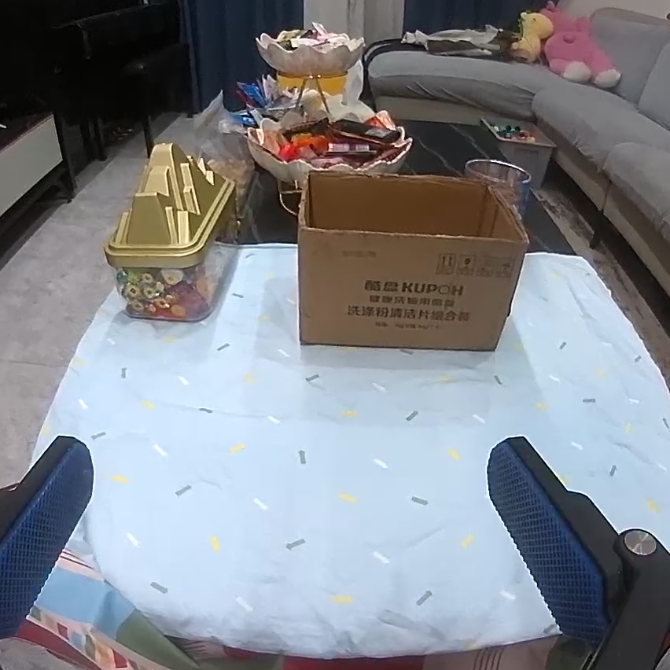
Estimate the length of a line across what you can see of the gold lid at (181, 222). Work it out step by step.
Real span ≈ 10.4 cm
Opposite edges: (132, 199), (213, 238)
Apparent span = sqrt((213 - 132)^2 + (238 - 199)^2) = 90 px
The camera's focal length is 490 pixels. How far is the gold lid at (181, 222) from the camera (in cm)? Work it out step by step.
Distance = focal length * real span / apparent span = 490 * 10.4 / 90 = 56.6 cm
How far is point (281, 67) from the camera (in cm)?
76.1
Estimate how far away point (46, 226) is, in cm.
168.4
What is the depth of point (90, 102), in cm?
188.1
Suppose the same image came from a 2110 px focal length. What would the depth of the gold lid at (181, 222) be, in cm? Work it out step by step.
Distance = focal length * real span / apparent span = 2110 * 10.4 / 90 = 243.8 cm
